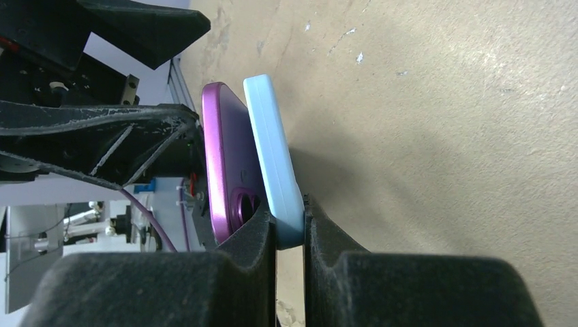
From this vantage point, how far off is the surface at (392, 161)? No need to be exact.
7 inches
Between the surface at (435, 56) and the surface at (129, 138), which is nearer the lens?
The surface at (435, 56)
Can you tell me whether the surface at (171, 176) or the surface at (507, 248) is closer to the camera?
The surface at (507, 248)
